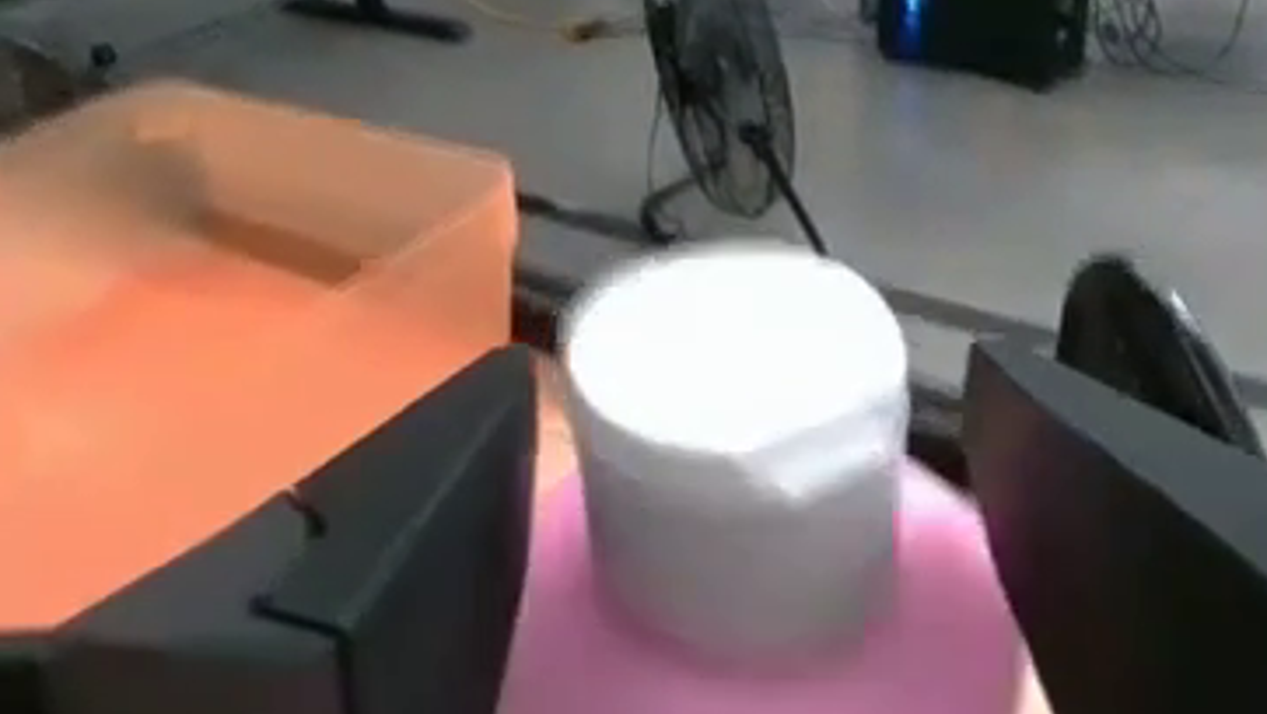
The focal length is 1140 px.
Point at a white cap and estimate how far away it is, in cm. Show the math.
Position in the image: (729, 344)
Opposite edges: (582, 463), (900, 442)
Size in pixels = √((900 − 582)² + (463 − 442)²) = 319 px
True size ≈ 2.7 cm
Distance = focal length × true size / size in pixels = 1140 × 2.7 / 319 = 9.6 cm
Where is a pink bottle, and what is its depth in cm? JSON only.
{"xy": [768, 645], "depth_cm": 9.6}
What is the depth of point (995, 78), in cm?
276.8
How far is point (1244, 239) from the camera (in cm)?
203.8
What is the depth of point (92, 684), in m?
0.037
